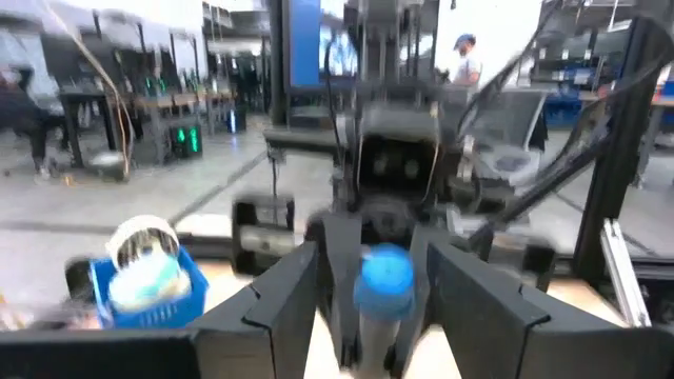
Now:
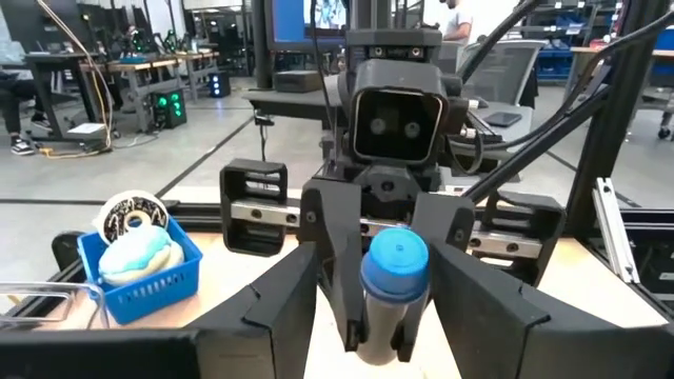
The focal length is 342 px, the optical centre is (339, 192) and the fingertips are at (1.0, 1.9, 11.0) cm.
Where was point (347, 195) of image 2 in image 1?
[348, 227]
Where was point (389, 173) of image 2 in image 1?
[389, 210]
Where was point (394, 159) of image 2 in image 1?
[395, 198]
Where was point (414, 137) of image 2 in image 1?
[415, 178]
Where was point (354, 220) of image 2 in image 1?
[354, 252]
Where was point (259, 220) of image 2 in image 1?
[267, 252]
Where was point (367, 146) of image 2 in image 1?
[371, 186]
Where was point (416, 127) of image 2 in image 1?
[417, 170]
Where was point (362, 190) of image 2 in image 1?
[363, 224]
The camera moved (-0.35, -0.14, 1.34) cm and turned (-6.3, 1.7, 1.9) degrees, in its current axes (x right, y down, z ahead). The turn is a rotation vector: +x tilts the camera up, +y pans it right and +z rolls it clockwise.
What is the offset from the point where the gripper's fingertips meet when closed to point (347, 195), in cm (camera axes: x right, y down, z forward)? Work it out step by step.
Match in image 1: (348, 227)
Lens distortion: small
Without the rotation = (348, 227) rotated by (6.3, -1.7, -1.9) degrees = (338, 189)
Disparity in x = 338 - 347 = -9 px, too small to triangulate
Depth ~ 16.9 cm
Right of the camera = (x - centre x) * depth / focal length = (347 - 339) * 16.9 / 342 = 0.4 cm
Down from the camera = (y - centre y) * depth / focal length = (195 - 192) * 16.9 / 342 = 0.1 cm
Offset = (right, down, depth) - fingertips = (0.4, 0.1, 16.9) - (1.0, 1.9, 11.0) = (-0.6, -1.8, 5.9) cm
Would the fingertips close on that exact spot? no
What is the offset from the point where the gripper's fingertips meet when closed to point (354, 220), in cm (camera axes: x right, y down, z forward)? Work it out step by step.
Match in image 1: (354, 252)
Lens distortion: small
Without the rotation = (354, 252) rotated by (6.3, -1.7, -1.9) degrees = (345, 213)
Disparity in x = 345 - 354 = -9 px, too small to triangulate
Depth ~ 15.8 cm
Right of the camera = (x - centre x) * depth / focal length = (354 - 339) * 15.8 / 342 = 0.7 cm
Down from the camera = (y - centre y) * depth / focal length = (220 - 192) * 15.8 / 342 = 1.3 cm
Offset = (right, down, depth) - fingertips = (0.7, 1.3, 15.8) - (1.0, 1.9, 11.0) = (-0.3, -0.6, 4.8) cm
Would the fingertips close on that exact spot? no
